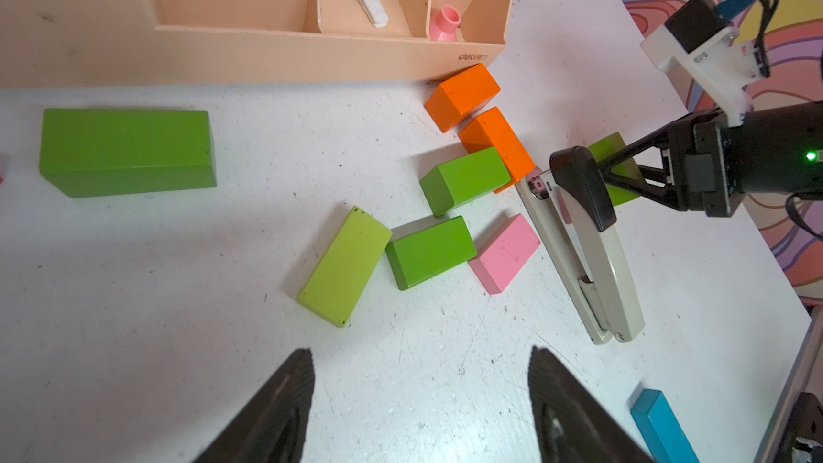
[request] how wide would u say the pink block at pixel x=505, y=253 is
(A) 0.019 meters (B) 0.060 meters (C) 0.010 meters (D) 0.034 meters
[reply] D
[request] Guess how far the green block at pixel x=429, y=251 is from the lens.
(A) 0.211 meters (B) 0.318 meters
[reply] A
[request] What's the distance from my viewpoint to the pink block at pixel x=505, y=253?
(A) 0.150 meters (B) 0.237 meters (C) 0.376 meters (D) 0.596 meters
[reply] B
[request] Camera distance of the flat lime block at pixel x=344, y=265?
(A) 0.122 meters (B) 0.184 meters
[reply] B
